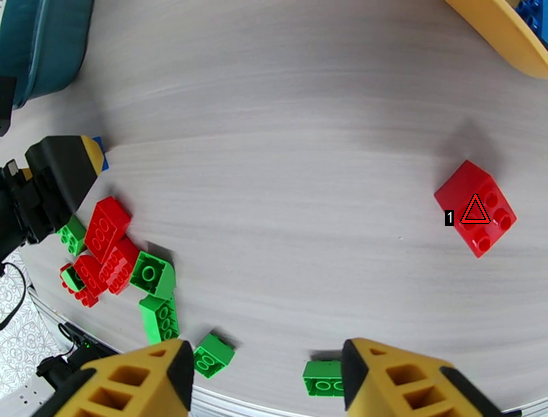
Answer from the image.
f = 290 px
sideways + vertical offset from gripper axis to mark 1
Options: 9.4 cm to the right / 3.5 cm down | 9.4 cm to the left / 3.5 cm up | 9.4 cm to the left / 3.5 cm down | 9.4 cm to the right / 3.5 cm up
9.4 cm to the right / 3.5 cm up
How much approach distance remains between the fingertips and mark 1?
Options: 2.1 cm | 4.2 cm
4.2 cm
